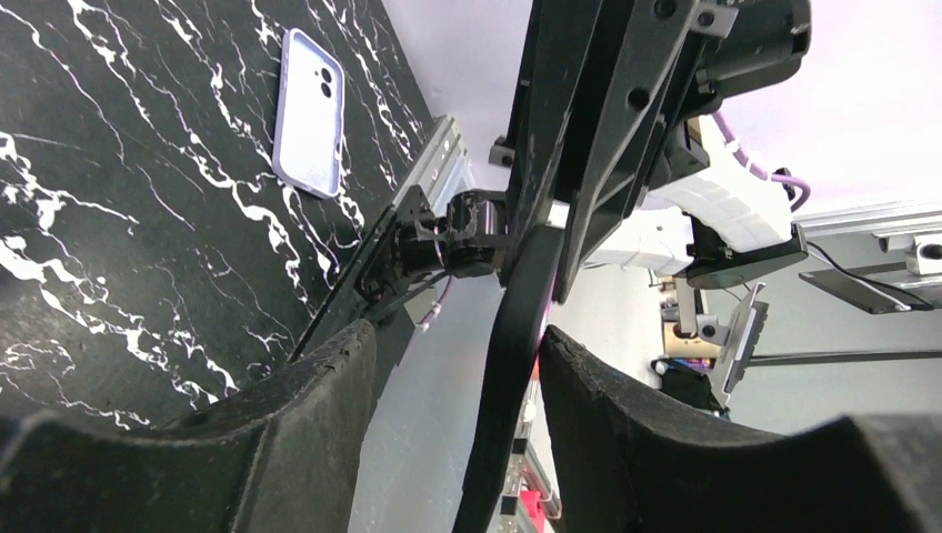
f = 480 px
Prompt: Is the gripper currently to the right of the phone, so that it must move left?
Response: yes

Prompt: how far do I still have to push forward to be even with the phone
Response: around 319 mm

